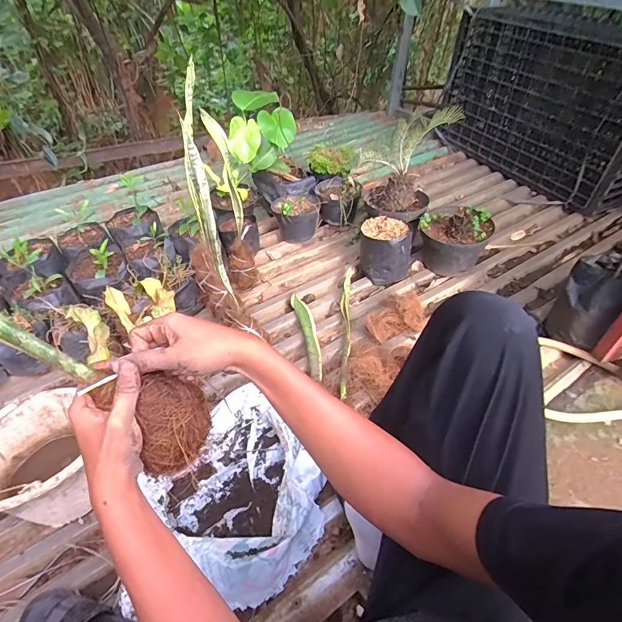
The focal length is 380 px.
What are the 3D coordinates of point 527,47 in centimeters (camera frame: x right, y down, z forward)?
(87.7, -106.6, 155.4)

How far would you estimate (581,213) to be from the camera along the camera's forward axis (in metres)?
1.460

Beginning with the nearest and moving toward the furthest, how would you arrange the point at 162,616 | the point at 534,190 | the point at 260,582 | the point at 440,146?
the point at 162,616 < the point at 260,582 < the point at 534,190 < the point at 440,146

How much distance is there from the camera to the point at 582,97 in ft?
4.635

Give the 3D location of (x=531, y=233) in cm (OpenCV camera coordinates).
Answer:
(79.9, -28.2, 139.3)

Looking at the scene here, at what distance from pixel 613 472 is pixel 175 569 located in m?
0.850

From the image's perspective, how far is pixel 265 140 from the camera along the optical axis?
4.118 feet

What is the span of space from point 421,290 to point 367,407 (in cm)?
44.5

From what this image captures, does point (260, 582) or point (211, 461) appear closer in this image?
point (260, 582)

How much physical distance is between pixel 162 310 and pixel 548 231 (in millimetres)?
1357

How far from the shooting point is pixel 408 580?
1.513 ft

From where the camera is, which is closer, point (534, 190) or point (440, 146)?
point (534, 190)

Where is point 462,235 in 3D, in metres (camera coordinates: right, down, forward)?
(0.441, -0.221, 1.118)

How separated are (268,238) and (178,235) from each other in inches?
13.88

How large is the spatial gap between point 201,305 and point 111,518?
2.532 ft

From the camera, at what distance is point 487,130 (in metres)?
1.732

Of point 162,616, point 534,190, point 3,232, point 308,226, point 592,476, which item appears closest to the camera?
point 162,616

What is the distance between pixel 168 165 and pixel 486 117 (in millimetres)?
1463

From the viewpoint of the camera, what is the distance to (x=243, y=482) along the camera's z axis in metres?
0.771

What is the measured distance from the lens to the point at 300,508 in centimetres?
69.8

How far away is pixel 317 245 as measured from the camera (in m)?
1.341

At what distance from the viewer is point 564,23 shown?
1.406 m

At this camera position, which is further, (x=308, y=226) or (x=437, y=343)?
(x=308, y=226)
